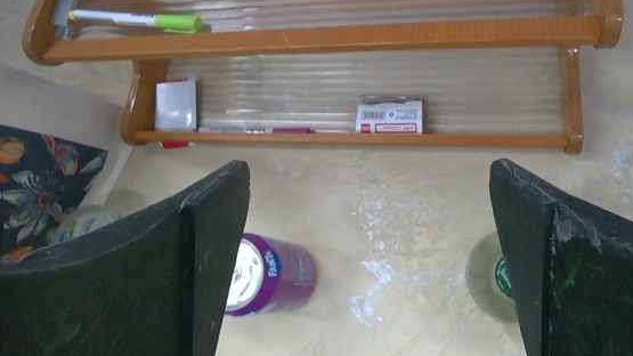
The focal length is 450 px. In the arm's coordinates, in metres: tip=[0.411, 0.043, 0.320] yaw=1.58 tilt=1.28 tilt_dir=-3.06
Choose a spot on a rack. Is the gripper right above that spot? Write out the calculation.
Rack: pixel (343, 37)
Spot straight below the gripper: (445, 251)
Offset right in the image ~ -0.055 m
Offset up in the image ~ 0.144 m
Image right, in the arm's axes = (cos(yaw), sin(yaw)) = (cos(1.58), sin(1.58)) = (-0.009, 1.000)
Image up, in the arm's axes = (-sin(yaw), cos(yaw)) = (-1.000, -0.009)
Move = offset right * image right + offset up * image up = -0.055 * (-0.009, 1.000) + 0.144 * (-1.000, -0.009) = (-0.144, -0.056) m
Target = tip + move = (0.411, 0.043) + (-0.144, -0.056) = (0.267, -0.013) m
Distance to move = sqrt((-0.144)**2 + (-0.056)**2) = 0.155 m
Lined up (within 0.02 m)? 0.155 >= 0.02, so no
